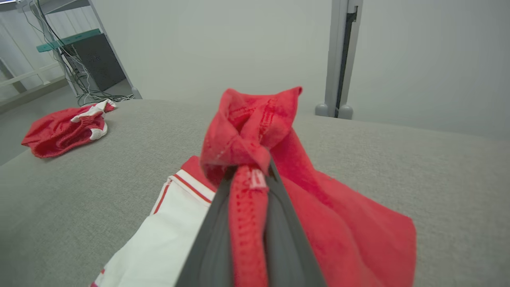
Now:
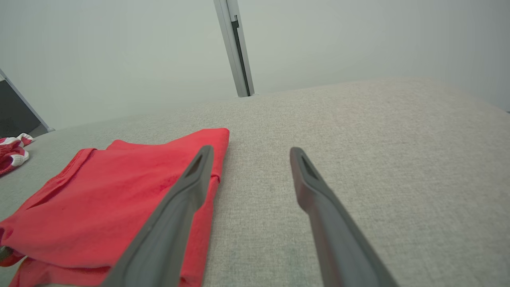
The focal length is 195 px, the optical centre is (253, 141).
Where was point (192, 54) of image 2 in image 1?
[286, 42]
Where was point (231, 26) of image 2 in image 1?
[345, 18]
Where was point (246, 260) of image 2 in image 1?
out of view
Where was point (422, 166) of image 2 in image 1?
out of view
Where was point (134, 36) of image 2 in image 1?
[228, 12]
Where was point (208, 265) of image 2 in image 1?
out of view
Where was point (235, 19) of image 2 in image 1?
[353, 11]
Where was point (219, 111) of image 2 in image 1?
[317, 140]
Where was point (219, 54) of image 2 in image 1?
[319, 48]
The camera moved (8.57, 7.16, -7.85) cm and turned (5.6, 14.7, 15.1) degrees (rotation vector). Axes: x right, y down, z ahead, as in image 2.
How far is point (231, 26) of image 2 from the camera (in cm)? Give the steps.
Same point in image 1: (345, 18)
Lens distortion: small
With the camera's turn undone = (345, 18) rotated by (-5.6, -14.7, -15.1) degrees = (259, 38)
Parallax in x = 259 - 231 = 28 px
Pixels from centre = 259 - 253 = 6 px
Depth = (focal length × move right - pixels from centre × move ahead) / parallax = (195 × 8.57 - 6 × (-7.85)) / 28 = (1671.15 - (-47.1)) / 28 = 1718.25 / 28 = 61.4 cm
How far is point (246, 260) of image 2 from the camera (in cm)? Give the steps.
Same point in image 1: out of view, so can't triangulate
Depth by eye ≈ 15.5 cm
